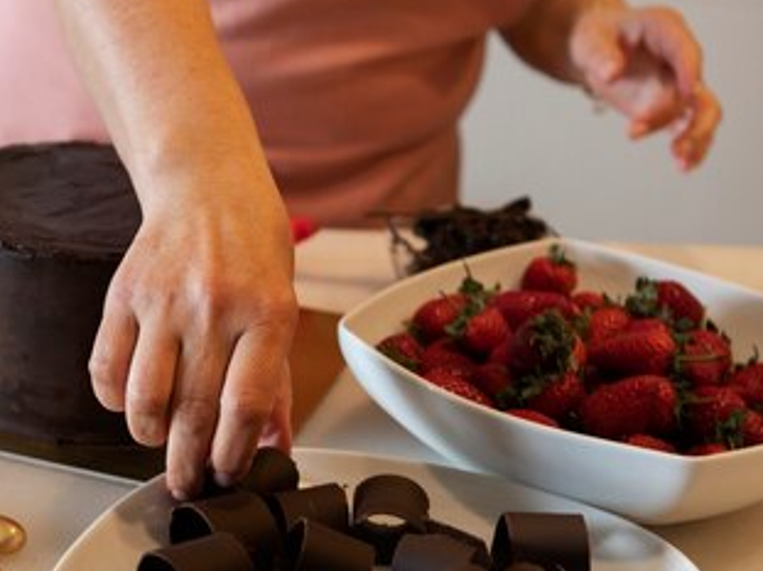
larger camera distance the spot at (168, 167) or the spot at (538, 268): the spot at (538, 268)
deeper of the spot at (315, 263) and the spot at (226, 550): the spot at (315, 263)
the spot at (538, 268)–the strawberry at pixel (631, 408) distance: 16.2 cm
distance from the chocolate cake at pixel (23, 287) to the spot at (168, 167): 13.6 cm
